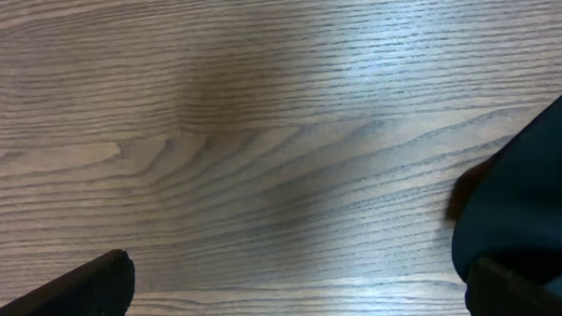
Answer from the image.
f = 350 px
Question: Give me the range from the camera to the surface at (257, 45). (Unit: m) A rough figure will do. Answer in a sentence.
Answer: Looking through the camera, the surface at (257, 45) is about 0.23 m away.

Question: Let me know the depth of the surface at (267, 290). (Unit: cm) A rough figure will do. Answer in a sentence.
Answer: The estimated depth of the surface at (267, 290) from the camera is 27 cm.

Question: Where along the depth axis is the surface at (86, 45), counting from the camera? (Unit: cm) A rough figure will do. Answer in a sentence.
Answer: The camera sees the surface at (86, 45) at a depth of 24 cm.

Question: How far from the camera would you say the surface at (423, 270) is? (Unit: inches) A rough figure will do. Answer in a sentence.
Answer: The z-distance from the camera to the surface at (423, 270) is 10 in.

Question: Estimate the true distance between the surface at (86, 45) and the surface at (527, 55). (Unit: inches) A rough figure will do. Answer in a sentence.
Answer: The Euclidean distance from the surface at (86, 45) to the surface at (527, 55) measures 11 in.

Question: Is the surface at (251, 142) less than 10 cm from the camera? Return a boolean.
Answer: false

